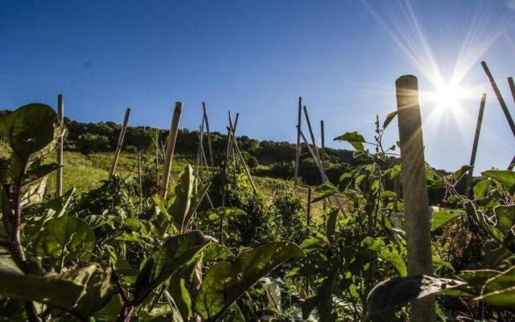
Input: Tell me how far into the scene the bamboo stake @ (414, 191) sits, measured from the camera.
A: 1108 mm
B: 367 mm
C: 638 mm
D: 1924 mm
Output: A
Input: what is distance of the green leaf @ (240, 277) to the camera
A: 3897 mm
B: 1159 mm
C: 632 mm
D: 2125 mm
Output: C
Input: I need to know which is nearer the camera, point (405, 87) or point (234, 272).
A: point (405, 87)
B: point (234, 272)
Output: B
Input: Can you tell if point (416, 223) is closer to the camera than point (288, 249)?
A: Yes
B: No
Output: B
